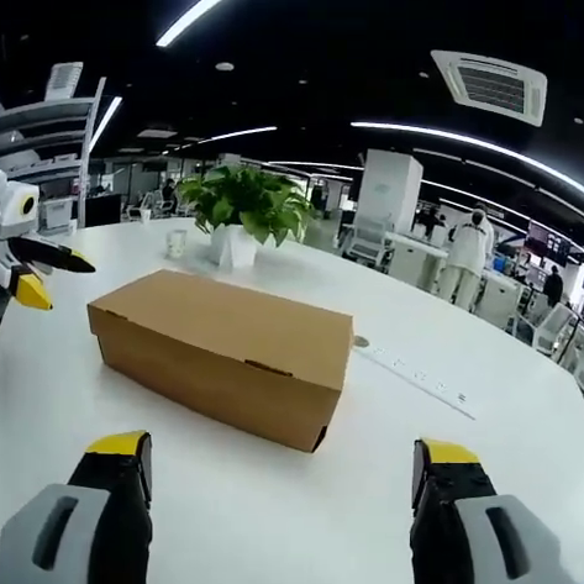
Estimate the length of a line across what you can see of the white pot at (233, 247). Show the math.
True span ≈ 13.1 cm
Edge pixels: (211, 246), (256, 246)
Span in pixels = 256 − 211 = 45 px
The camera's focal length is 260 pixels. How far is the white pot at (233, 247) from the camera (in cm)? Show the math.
Distance = focal length × true span / span in pixels = 260 × 13.1 / 45 = 75.7 cm
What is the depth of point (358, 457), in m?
0.236
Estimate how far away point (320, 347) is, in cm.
24.7
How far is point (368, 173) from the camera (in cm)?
476.1
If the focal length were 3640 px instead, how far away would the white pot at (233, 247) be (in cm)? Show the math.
Distance = focal length × true span / span in pixels = 3640 × 13.1 / 45 = 1059.6 cm
